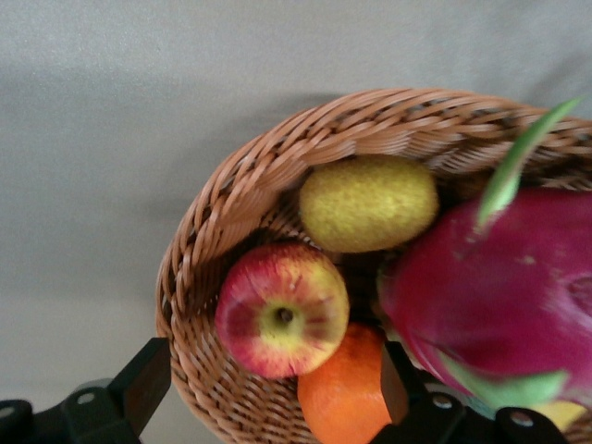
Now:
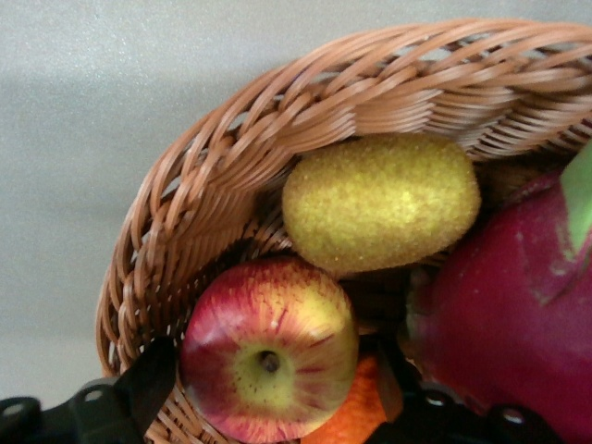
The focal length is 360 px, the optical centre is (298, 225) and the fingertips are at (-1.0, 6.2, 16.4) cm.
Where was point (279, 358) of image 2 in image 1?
[292, 313]
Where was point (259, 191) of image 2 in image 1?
[279, 191]
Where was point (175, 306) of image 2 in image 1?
[211, 274]
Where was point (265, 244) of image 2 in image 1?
[277, 232]
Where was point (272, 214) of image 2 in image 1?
[284, 209]
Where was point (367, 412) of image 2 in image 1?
[352, 359]
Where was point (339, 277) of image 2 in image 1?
[333, 259]
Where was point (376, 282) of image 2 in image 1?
[361, 266]
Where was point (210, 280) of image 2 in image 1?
[236, 257]
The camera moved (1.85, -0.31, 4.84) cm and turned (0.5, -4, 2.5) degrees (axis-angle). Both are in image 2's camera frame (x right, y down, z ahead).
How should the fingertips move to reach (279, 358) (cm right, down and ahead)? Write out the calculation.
Match in image 1: (292, 313)
Lens distortion: small
With the camera's turn undone = (292, 313) rotated by (-0.5, 4, -2.5) degrees = (321, 316)
Parallax in x = 321 - 279 = 42 px
Pixels from centre = 321 - 298 = 23 px
Depth = (focal length * move right - pixels from centre * move ahead) / parallax = (360 * 1.85 - 23 * 4.84) / 42 = (666 - 111.32) / 42 = 554.68 / 42 = 13.2 cm
Right of the camera = (x - centre x) * depth / focal length = (279 - 298) * 13.2 / 360 = -0.7 cm
Down from the camera = (y - centre y) * depth / focal length = (358 - 225) * 13.2 / 360 = 4.9 cm
Offset = (right, down, depth) - fingertips = (-0.7, 4.9, 13.2) - (-1.0, 6.2, 16.4) = (0.3, -1.3, -3.2) cm
Between the fingers? maybe
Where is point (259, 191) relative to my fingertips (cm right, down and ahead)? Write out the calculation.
Match in image 1: (279, 191)
Lens distortion: small
With the camera's turn undone = (279, 191) rotated by (-0.5, 4, -2.5) degrees = (303, 195)
Parallax in x = 303 - 259 = 44 px
Pixels from centre = 303 - 298 = 5 px
Depth = (focal length * move right - pixels from centre * move ahead) / parallax = (360 * 1.85 - 5 * 4.84) / 44 = (666 - 24.2) / 44 = 641.8 / 44 = 14.6 cm
Right of the camera = (x - centre x) * depth / focal length = (259 - 298) * 14.6 / 360 = -1.6 cm
Down from the camera = (y - centre y) * depth / focal length = (191 - 225) * 14.6 / 360 = -1.4 cm
Offset = (right, down, depth) - fingertips = (-1.6, -1.4, 14.6) - (-1.0, 6.2, 16.4) = (-0.6, -7.6, -1.8) cm
Between the fingers? no
